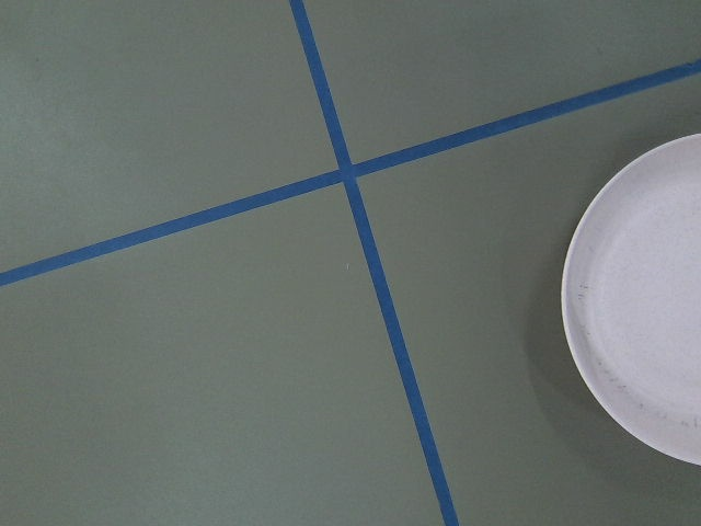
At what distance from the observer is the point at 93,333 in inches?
15.36

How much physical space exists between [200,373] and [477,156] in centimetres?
26.4

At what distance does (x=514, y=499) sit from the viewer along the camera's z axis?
374 millimetres

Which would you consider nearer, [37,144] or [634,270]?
[634,270]

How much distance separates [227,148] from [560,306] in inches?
10.85

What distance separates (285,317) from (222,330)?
49 millimetres

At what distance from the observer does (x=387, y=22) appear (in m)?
0.383

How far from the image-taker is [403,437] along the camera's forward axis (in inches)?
14.88

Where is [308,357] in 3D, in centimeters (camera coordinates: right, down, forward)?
(-3.2, 6.9, 38.2)

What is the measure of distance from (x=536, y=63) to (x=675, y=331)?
220mm

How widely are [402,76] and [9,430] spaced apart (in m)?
0.405

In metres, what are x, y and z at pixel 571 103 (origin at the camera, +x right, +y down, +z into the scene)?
(0.163, -0.120, 0.377)

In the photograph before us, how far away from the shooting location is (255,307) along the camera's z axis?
38.5 cm

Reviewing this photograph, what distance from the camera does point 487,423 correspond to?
1.233 feet

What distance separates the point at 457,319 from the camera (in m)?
0.378

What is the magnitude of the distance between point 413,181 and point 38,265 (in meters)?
0.295

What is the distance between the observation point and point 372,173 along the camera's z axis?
382mm

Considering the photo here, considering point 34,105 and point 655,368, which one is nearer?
point 655,368

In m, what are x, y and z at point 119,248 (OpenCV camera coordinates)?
(-0.177, -0.014, 0.390)

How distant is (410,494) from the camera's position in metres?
0.377
